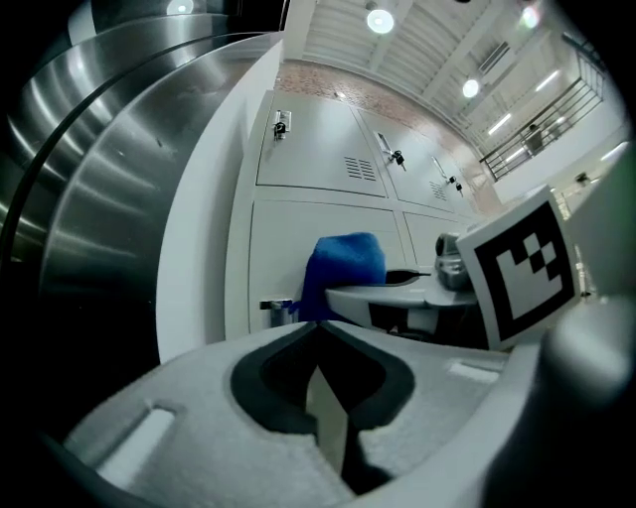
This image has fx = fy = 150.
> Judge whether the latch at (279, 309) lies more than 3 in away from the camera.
yes
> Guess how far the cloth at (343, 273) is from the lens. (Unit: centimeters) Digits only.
14.1
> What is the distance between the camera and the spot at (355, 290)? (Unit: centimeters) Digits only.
12.4
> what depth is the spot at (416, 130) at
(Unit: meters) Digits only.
0.514
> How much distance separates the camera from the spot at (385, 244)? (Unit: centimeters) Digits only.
25.2
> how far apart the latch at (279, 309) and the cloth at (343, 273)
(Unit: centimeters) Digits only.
9.7
